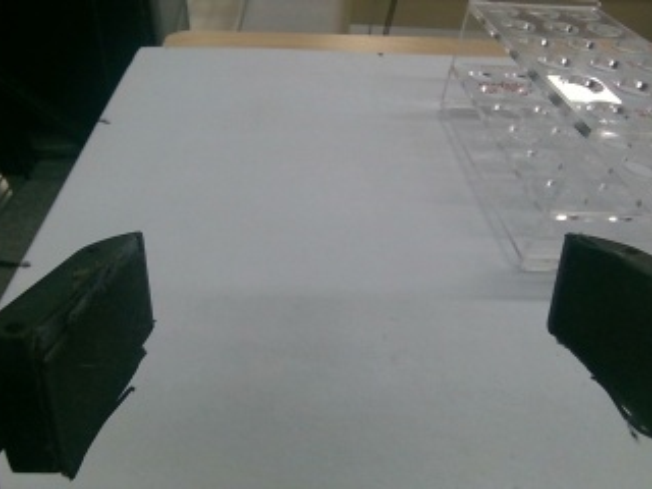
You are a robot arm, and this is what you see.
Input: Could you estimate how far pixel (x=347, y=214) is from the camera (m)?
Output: I'd estimate 0.227 m.
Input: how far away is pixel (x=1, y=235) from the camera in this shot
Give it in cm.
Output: Approximately 100.4 cm.
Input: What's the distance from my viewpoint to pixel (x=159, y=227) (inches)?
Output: Approximately 8.2 in.
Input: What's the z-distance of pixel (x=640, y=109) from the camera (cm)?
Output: I'd estimate 18.0 cm.
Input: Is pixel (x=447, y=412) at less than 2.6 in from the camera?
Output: no
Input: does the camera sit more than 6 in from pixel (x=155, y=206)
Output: yes
